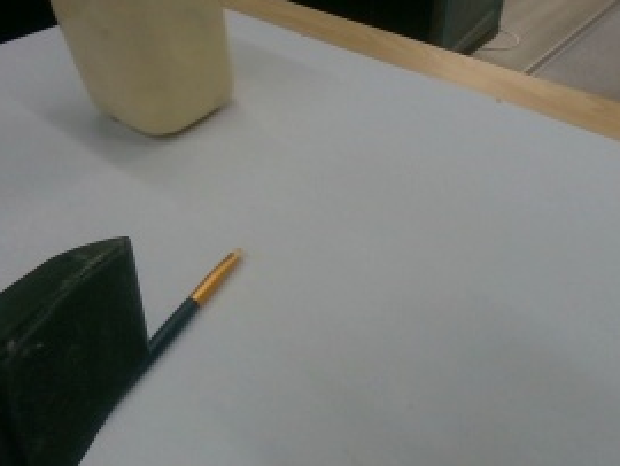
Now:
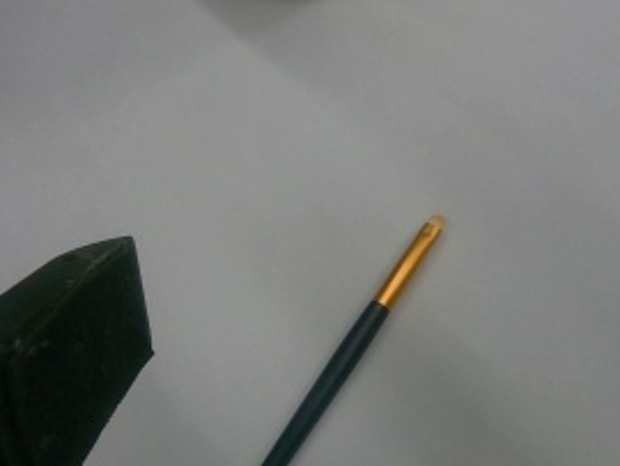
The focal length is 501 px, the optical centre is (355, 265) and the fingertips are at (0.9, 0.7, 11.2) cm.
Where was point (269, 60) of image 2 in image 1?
[135, 177]
